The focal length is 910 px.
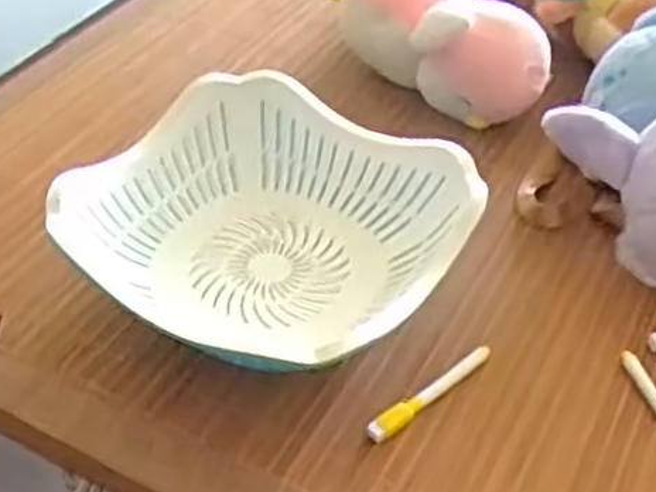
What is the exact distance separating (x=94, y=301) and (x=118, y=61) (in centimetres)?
36.0

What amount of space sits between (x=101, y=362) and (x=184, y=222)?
13.7 cm

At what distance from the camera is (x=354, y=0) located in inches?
35.36

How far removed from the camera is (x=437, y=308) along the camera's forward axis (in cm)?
68.8

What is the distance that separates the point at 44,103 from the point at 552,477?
592 millimetres

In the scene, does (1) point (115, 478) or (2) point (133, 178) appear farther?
(2) point (133, 178)

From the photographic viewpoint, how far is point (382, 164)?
0.728 meters

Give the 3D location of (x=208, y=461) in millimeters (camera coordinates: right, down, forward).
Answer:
(-78, 140, 579)

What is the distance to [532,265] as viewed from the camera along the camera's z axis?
2.409 ft

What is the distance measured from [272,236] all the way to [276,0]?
427 mm

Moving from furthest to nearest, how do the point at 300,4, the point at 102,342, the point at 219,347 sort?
the point at 300,4 > the point at 102,342 > the point at 219,347

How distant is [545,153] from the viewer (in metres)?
0.845

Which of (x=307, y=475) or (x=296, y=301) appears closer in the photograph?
(x=307, y=475)

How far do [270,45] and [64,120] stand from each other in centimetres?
24.7

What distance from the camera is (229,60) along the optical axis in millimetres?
971

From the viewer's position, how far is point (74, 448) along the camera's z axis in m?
0.586

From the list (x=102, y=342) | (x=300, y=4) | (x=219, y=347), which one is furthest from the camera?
(x=300, y=4)

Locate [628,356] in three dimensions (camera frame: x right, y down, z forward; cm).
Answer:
(21.6, 8.0, 65.4)

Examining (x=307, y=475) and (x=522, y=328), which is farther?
(x=522, y=328)

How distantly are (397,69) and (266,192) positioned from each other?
0.210m

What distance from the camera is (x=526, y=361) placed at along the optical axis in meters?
0.651

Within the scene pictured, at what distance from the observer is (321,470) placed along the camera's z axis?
22.67 inches

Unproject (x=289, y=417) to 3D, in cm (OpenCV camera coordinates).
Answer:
(-2.6, 11.6, 60.6)
